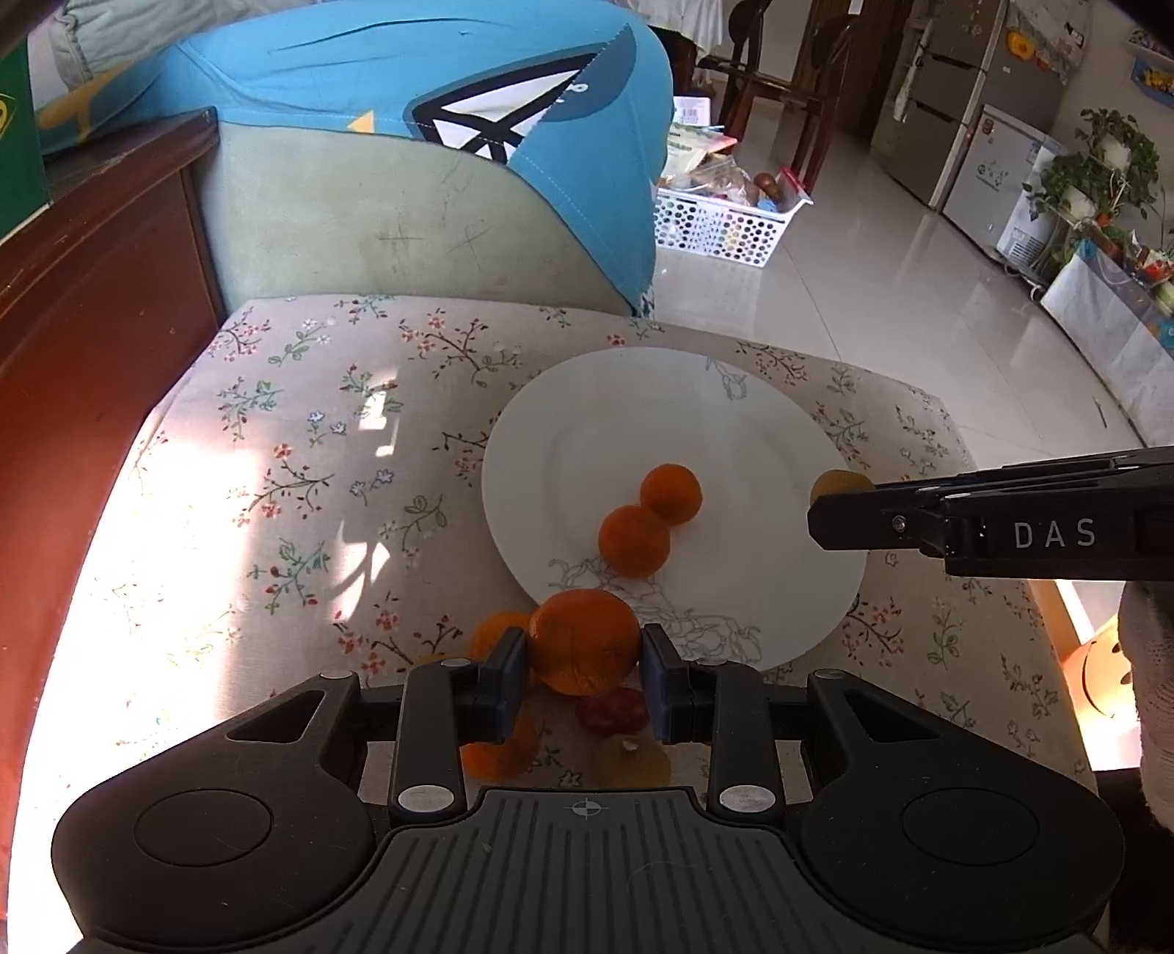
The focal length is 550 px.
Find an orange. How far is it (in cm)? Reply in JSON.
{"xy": [585, 634], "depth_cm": 14.2}
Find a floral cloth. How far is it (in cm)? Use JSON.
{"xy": [295, 518], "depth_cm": 24.6}
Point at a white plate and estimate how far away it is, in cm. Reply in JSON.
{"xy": [743, 588], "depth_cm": 25.4}
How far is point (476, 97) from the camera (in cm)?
24.4
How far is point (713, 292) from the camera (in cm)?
110.9
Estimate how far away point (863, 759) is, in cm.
6.4
